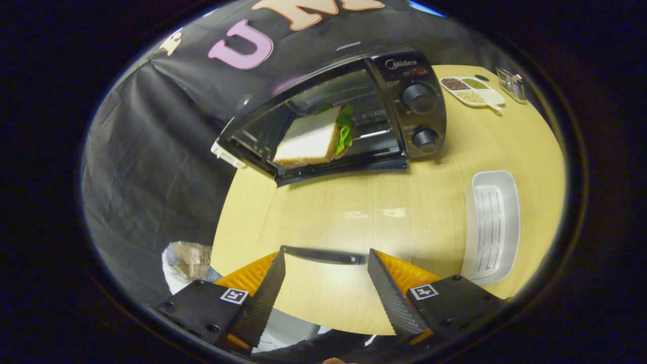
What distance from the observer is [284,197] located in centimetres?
35.5

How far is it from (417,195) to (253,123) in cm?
32.3

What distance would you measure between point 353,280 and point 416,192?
0.549 ft

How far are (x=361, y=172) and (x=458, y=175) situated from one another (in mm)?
161

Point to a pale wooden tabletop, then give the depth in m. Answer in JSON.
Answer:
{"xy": [384, 202], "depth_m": 0.231}

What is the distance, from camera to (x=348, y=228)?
0.241 meters

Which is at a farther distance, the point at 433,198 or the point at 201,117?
the point at 201,117

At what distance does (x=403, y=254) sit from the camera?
180mm

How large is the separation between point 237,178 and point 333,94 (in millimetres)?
476

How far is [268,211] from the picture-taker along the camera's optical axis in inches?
14.33

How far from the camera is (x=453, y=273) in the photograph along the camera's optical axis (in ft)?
0.426

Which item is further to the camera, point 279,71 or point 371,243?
point 279,71

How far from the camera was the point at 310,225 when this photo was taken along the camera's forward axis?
0.280 metres

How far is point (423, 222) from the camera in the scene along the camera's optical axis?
0.187 m

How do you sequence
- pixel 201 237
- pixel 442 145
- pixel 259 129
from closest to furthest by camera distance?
1. pixel 442 145
2. pixel 259 129
3. pixel 201 237

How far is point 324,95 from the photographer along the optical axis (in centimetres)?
36.3

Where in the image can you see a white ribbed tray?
(493, 225)

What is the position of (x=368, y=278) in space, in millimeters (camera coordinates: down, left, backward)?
(139, -54, -187)

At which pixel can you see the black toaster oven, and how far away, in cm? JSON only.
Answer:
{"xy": [349, 111], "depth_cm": 21.3}

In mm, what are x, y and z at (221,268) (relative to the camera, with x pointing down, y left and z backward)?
(285, 332, -380)
